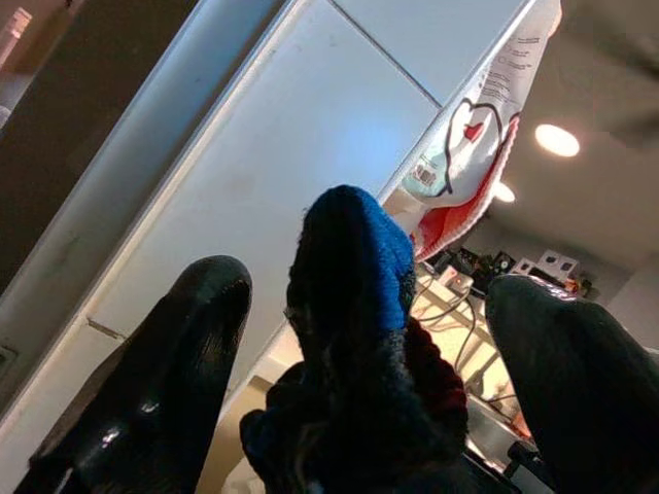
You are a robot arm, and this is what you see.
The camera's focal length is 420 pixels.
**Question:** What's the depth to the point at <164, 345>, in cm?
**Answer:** I'd estimate 6.5 cm.

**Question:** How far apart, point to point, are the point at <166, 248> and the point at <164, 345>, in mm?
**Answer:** About 261 mm apart.

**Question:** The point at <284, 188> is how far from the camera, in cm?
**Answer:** Roughly 31.9 cm from the viewpoint.

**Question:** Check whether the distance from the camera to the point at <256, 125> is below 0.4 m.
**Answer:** yes

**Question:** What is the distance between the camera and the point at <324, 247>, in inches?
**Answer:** 3.5 in or so.

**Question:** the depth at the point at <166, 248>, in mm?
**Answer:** It's about 307 mm away.

